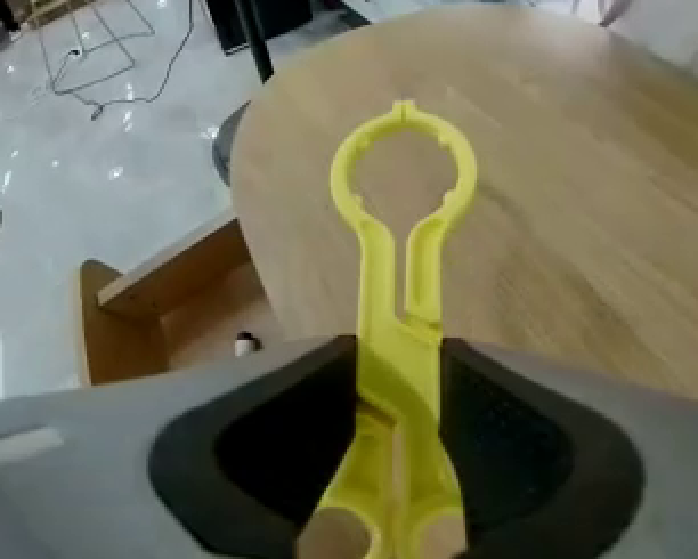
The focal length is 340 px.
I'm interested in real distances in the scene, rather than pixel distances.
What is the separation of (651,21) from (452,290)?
1.484 feet

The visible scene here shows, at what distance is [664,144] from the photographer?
20.6cm

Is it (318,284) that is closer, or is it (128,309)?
(318,284)

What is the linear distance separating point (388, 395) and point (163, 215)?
0.878m

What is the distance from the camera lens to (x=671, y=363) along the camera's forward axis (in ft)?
0.497

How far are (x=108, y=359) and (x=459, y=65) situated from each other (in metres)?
0.429

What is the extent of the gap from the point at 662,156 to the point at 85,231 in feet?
3.847

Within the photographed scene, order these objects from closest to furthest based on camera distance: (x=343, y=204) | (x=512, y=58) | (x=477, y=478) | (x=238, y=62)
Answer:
(x=477, y=478)
(x=343, y=204)
(x=512, y=58)
(x=238, y=62)

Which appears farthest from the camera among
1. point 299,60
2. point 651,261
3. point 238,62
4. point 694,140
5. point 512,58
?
point 238,62

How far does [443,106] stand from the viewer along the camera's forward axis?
0.846 feet

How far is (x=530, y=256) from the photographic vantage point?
0.194m

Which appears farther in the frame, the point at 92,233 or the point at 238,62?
the point at 238,62

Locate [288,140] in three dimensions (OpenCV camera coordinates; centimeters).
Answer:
(-5.2, -11.1, 26.5)

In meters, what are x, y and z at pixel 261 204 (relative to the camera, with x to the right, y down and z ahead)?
(-0.064, -0.052, 0.242)

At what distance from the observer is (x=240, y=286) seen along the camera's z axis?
1.143 ft

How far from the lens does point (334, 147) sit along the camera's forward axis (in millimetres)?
255

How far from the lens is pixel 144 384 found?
81 millimetres

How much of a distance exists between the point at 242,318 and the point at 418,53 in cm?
32.0

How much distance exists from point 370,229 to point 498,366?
0.216 feet

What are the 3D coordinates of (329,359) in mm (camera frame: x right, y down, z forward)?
(-6, 24, 105)

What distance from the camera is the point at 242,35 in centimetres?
108.8

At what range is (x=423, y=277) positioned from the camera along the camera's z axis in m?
0.122

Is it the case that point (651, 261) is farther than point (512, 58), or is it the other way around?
point (512, 58)
